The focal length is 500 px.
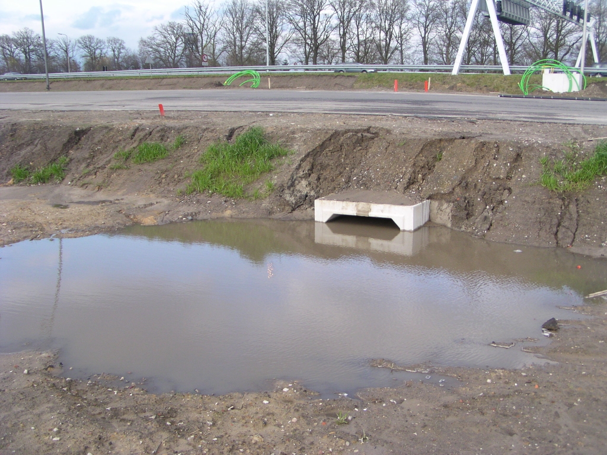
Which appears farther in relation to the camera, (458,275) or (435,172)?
(435,172)

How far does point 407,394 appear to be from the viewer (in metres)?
4.48

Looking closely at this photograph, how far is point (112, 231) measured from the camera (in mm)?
10180

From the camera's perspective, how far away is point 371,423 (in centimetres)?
403

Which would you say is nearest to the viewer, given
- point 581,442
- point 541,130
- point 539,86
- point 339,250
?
point 581,442

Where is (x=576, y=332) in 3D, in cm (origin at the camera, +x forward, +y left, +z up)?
(558, -303, -116)

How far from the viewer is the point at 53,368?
5.07m

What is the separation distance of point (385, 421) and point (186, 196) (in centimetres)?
891

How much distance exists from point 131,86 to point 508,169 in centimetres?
2943

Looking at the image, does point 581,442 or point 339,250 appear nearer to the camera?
point 581,442

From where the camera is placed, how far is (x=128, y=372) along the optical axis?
5.01m

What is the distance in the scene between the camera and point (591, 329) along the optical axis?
561 centimetres

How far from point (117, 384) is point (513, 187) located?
7954 mm

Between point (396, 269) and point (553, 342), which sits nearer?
point (553, 342)

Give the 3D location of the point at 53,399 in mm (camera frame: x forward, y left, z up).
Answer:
(4406, 2197, -1505)

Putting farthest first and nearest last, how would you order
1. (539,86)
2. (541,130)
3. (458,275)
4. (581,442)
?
(539,86)
(541,130)
(458,275)
(581,442)

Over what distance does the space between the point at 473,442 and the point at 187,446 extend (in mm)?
2120

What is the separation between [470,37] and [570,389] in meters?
48.5

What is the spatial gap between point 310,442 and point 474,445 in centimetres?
120

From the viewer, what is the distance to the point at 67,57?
61.1 metres

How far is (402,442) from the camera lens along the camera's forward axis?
3771 mm

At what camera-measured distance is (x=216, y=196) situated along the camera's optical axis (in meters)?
11.8

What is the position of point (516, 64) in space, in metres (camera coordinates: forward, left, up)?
(45.19, -19.17, 14.69)
